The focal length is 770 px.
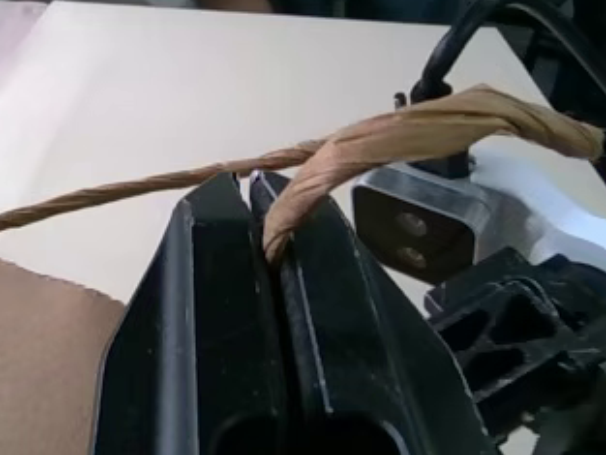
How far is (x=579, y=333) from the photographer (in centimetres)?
17.8

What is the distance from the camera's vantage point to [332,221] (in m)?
0.079

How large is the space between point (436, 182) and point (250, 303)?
0.164m

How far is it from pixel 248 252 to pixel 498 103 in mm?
35

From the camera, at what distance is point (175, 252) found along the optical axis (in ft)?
0.241

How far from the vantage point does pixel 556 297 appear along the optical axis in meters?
0.184

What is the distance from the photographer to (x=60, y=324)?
0.117 m

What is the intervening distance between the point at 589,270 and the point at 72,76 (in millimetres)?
413

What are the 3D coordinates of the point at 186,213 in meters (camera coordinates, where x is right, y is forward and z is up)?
(-0.012, 0.078, 0.001)

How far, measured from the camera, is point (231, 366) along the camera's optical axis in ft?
0.207

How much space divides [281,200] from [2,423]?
5.7 cm

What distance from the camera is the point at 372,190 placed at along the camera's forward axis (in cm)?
22.9

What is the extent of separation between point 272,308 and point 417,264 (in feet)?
0.574

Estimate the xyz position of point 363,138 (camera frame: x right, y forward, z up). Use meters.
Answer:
(0.006, 0.080, 0.009)

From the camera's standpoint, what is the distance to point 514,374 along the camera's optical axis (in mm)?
169

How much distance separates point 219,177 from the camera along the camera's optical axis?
8.7 centimetres

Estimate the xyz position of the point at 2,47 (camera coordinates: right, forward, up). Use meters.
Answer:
(-0.230, 0.551, 0.138)
